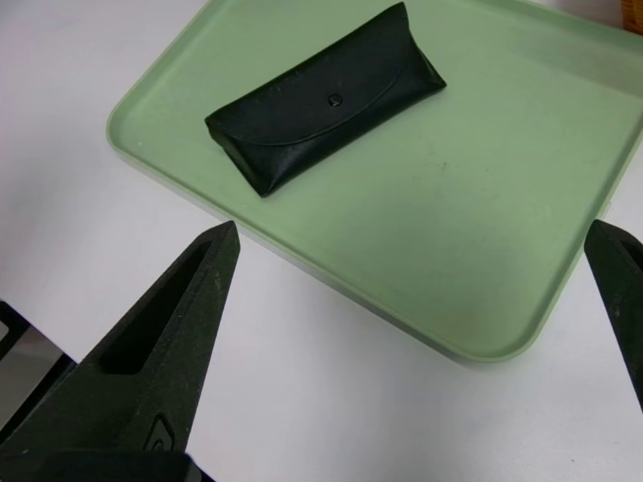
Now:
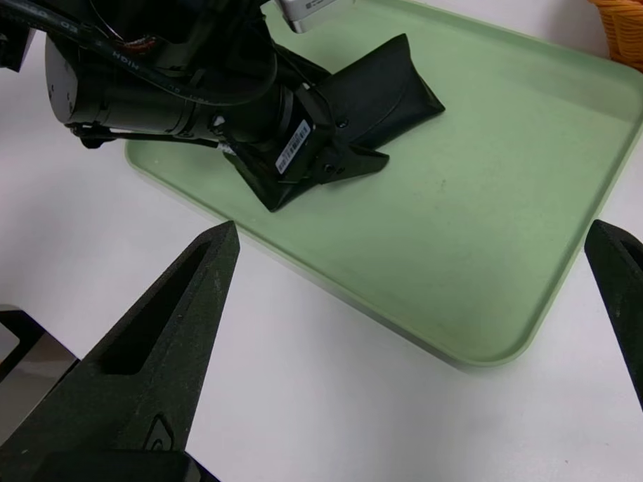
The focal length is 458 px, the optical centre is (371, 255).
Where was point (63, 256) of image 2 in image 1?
[46, 245]
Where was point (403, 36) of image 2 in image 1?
[400, 5]
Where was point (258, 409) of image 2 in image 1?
[252, 406]
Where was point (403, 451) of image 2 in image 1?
[402, 450]
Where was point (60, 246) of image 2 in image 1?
[42, 234]
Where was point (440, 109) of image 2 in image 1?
[441, 85]
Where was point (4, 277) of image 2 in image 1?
out of view
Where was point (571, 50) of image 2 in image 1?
[582, 19]
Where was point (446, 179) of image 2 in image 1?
[447, 161]
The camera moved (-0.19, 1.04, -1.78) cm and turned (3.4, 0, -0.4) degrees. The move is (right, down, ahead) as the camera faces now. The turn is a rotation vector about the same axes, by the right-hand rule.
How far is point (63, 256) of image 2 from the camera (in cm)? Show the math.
In image 1: (46, 245)
Lens distortion: small
With the camera's turn undone = (46, 245) rotated by (-3.4, 0, 0.4) degrees = (46, 270)
Parallax in x = 46 - 63 = -17 px
Pixels from centre = 46 - 371 = -325 px
Depth = (focal length * move right - pixels from centre * move ahead) / parallax = (458 * (-0.19) - (-325) * (-1.78)) / (-17) = (-87.02 - 578.5) / (-17) = -665.52 / (-17) = 39.1 cm
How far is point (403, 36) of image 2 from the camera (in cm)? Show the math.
In image 1: (400, 5)
Lens distortion: small
With the camera's turn undone = (400, 5) rotated by (-3.4, 0, 0.4) degrees = (401, 39)
Parallax in y = 39 - 36 = 3 px, too small to triangulate
Depth: about 36.7 cm
